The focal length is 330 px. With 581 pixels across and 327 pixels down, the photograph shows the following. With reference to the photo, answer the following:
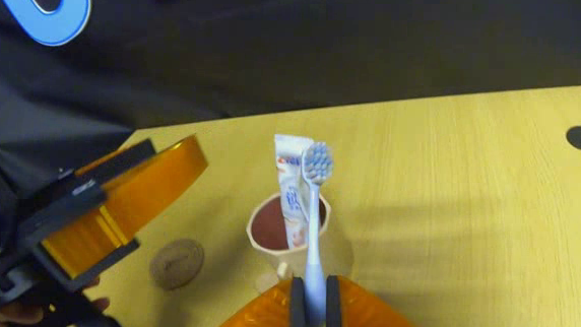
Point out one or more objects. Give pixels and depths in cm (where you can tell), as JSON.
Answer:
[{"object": "toothpaste", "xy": [292, 187]}, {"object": "cup", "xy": [273, 238], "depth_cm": 31.9}, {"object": "slim plastic toothbrush", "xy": [315, 238]}, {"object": "bench", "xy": [523, 217], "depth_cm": 29.6}]

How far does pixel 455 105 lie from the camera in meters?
0.489

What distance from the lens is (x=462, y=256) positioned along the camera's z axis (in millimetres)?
298

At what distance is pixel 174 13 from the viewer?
0.450 m

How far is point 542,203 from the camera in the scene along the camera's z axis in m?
0.296

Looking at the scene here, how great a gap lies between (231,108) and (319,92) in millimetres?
194

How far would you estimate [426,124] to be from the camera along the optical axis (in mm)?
483

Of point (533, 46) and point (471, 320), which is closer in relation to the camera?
point (471, 320)

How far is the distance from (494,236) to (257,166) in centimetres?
38.2

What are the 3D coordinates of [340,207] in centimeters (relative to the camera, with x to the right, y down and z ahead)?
(6.4, 6.5, 41.7)

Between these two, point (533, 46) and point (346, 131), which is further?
point (346, 131)

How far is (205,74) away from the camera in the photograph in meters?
0.574

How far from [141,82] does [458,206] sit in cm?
63.1

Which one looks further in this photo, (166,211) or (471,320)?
(166,211)

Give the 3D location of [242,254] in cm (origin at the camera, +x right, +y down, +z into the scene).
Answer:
(-6.3, 13.4, 40.7)

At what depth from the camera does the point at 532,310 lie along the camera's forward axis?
215mm

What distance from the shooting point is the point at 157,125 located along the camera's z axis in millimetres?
791

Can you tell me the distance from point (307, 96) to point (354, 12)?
0.210 metres
